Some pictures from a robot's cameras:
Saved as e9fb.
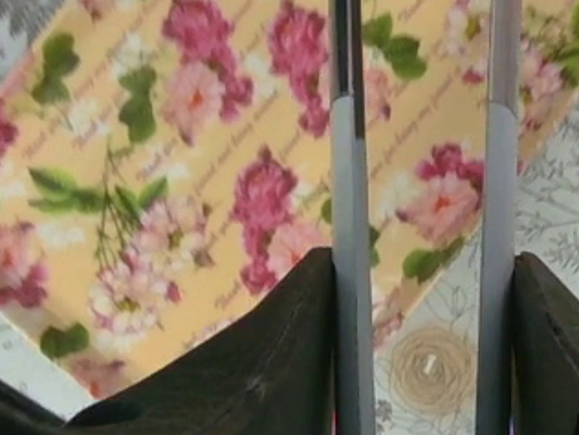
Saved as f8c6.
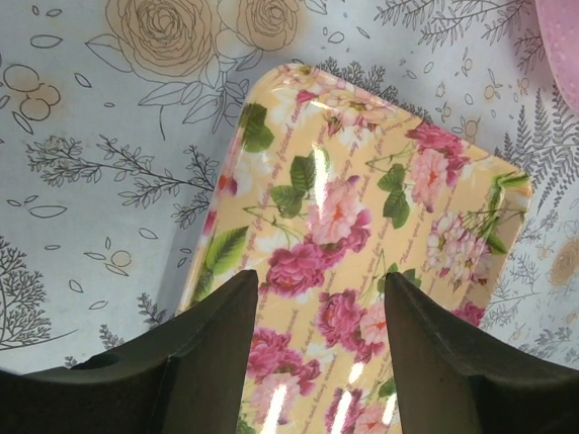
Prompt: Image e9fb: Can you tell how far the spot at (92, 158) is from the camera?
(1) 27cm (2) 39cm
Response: 2

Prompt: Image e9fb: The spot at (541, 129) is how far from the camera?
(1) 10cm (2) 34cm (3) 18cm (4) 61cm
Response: 2

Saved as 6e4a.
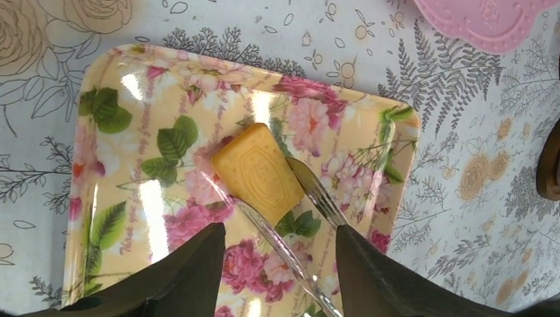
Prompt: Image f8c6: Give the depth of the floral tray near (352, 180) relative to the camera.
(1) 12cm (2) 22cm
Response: 2

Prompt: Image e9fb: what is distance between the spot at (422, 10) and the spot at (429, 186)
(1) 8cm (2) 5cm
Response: 1

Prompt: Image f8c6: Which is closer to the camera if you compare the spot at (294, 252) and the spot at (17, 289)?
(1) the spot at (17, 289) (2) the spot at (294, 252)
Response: 1

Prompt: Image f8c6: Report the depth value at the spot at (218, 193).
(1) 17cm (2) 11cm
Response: 1

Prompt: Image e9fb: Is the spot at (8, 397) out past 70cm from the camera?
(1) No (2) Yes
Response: 1

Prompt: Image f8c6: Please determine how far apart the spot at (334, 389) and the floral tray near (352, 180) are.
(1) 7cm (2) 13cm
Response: 2

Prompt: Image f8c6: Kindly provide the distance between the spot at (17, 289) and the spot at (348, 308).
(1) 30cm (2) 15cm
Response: 2

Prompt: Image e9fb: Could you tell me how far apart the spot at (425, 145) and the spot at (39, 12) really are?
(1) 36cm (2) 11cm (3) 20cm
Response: 3

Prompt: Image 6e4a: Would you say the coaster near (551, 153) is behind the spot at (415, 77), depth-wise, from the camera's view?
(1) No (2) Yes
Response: 2

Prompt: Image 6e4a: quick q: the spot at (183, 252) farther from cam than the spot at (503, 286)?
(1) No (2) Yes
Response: 1

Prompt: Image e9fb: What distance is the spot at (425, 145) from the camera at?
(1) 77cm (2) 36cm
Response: 2

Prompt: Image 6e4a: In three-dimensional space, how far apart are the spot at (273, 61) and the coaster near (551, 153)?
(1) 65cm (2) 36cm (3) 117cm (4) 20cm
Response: 2

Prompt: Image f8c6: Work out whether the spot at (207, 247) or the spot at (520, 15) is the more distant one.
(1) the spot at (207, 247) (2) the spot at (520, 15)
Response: 2

